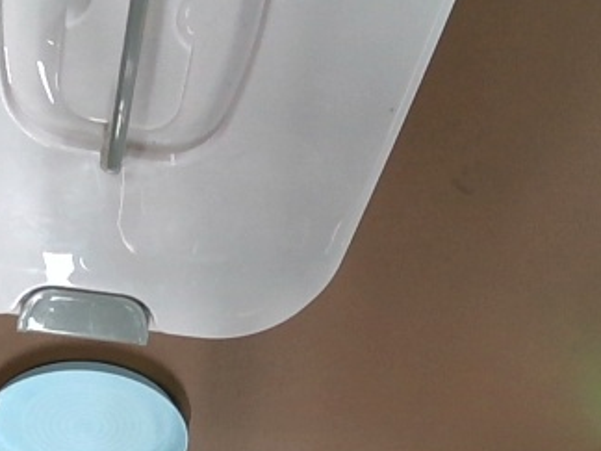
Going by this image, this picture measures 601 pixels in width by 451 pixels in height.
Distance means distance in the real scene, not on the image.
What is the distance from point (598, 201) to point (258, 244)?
1.094 feet

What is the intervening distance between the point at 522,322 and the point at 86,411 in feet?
1.27

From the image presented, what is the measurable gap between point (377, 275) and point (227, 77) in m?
0.31

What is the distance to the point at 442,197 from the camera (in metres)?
0.54

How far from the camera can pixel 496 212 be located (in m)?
0.56

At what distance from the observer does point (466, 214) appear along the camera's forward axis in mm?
555

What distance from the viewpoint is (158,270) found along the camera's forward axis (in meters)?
0.34

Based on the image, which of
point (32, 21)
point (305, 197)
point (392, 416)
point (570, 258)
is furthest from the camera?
point (392, 416)

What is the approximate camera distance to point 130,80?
284 mm

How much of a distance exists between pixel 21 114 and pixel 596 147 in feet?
1.34

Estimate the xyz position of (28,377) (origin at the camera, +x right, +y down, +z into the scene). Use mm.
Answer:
(-224, 125, 564)

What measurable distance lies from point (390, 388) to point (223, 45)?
0.45 metres

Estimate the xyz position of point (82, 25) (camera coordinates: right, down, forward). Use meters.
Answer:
(-0.083, -0.075, 0.271)

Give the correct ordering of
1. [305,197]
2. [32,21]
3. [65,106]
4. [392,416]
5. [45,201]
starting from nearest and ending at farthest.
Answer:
[32,21] < [65,106] < [45,201] < [305,197] < [392,416]

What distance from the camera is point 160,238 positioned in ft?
1.08

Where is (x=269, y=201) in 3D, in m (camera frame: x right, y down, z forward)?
(-0.015, -0.011, 0.331)

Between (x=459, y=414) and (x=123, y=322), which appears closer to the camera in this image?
(x=123, y=322)

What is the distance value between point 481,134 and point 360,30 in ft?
0.80

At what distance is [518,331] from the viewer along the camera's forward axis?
0.64 m

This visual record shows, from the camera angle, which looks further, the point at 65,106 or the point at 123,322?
the point at 123,322

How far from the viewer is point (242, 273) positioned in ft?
1.15

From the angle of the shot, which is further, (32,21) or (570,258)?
(570,258)

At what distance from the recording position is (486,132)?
1.693ft
